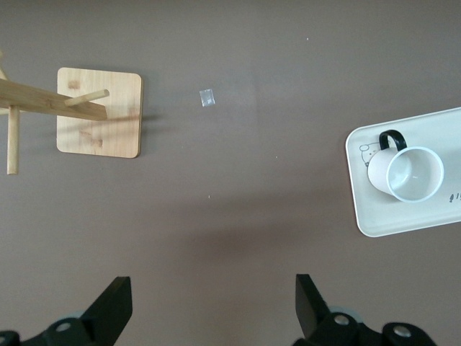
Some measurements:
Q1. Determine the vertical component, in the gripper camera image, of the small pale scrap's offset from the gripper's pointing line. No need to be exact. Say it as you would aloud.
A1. Up by eighteen centimetres.

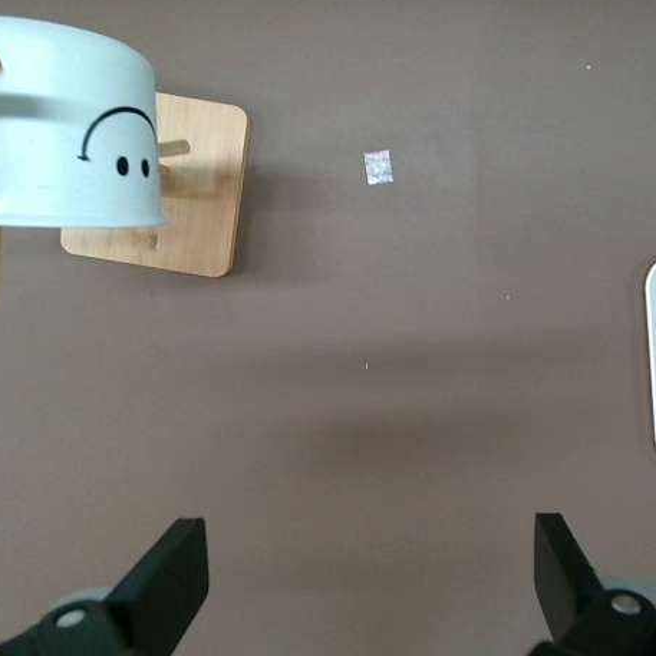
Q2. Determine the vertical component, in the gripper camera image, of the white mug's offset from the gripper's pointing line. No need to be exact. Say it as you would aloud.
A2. Up by thirteen centimetres.

